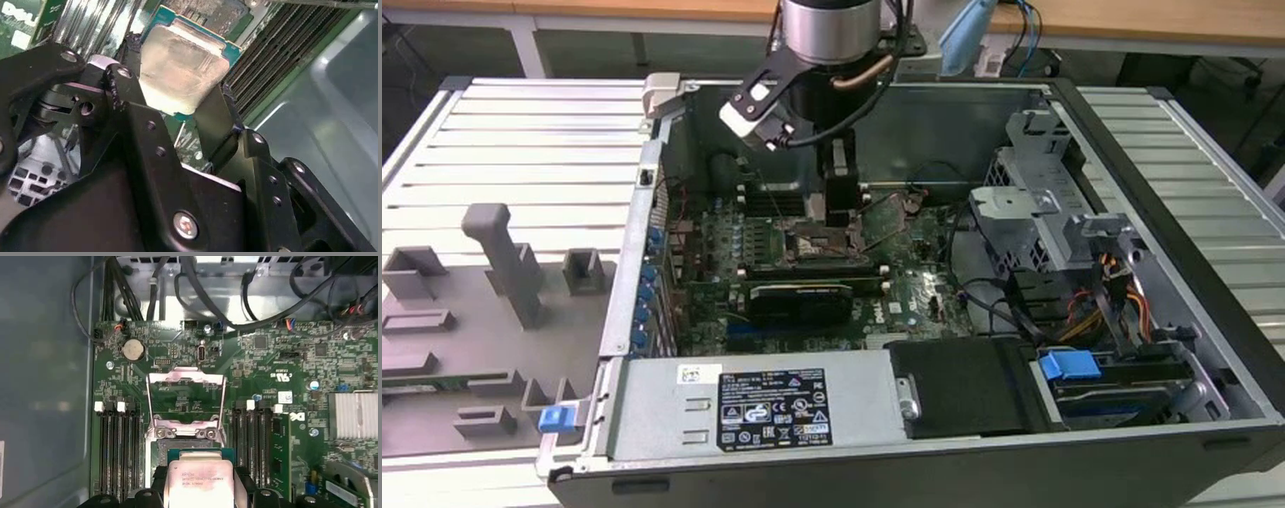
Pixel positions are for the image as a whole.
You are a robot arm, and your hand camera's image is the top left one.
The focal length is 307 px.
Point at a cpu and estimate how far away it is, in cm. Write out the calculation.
Position in the image: (182, 69)
Edges: (141, 46), (213, 86)
Size in the image = √((213 - 141)² + (86 - 46)²) = 82 px
Actual size ≈ 4.1 cm
Depth = focal length · actual size / size in the image = 307 · 4.1 / 82 = 15.3 cm
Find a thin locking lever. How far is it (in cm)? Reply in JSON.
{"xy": [325, 3], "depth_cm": 18.7}
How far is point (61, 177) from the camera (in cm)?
30.5
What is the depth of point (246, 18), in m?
0.198
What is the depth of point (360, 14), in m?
0.197
